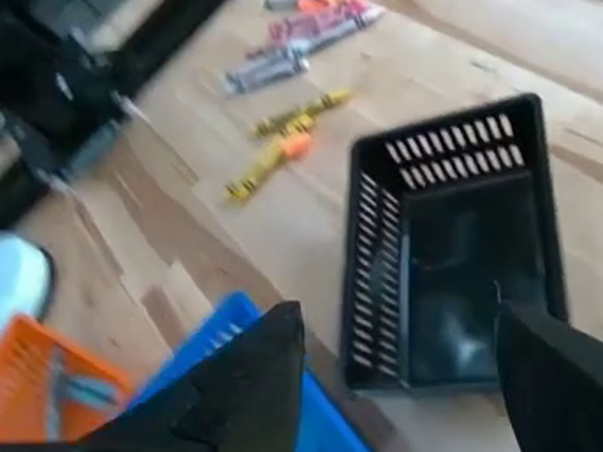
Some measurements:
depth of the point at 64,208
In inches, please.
around 23 inches
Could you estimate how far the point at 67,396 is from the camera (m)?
around 0.45 metres
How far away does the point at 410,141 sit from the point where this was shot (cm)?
around 33 centimetres
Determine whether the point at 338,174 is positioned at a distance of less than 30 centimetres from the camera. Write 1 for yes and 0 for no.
0
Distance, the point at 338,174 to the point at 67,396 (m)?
around 0.26 metres
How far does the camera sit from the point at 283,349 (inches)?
around 3 inches
